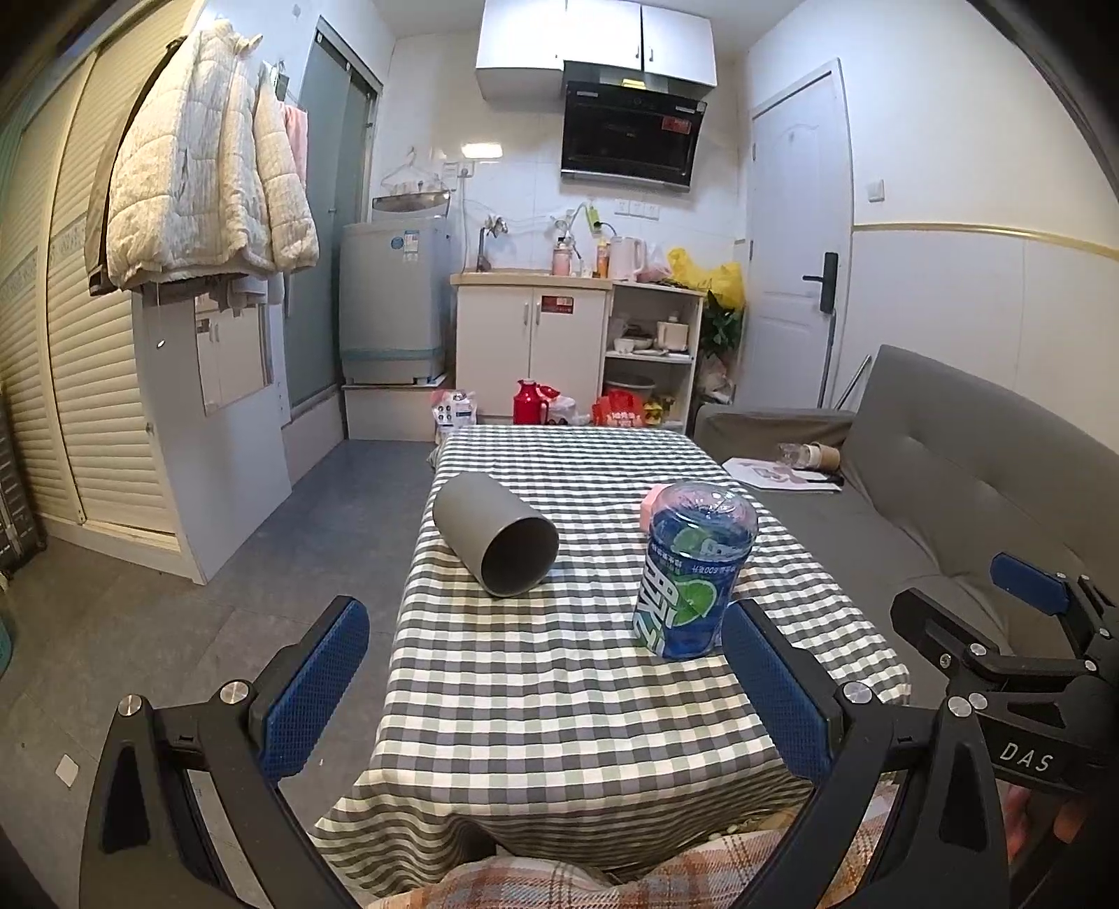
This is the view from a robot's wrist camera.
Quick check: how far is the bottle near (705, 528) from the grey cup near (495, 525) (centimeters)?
about 14.6 cm
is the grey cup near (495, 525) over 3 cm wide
yes
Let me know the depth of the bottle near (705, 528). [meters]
about 0.242 m
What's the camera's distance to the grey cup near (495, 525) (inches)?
about 12.1 in
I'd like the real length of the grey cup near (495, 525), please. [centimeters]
about 11.4 cm
